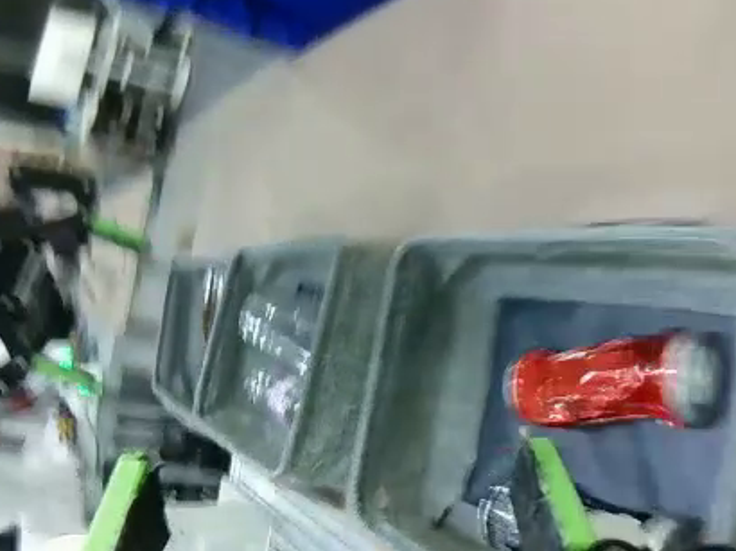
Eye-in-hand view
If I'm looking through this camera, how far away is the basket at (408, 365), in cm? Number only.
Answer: 49.2
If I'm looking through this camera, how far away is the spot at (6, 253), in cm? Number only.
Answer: 35.7
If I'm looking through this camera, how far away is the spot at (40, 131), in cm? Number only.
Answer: 539.0
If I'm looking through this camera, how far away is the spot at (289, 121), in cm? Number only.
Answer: 91.7
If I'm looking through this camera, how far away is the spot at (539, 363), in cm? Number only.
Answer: 39.7
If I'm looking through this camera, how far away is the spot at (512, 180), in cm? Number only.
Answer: 51.8
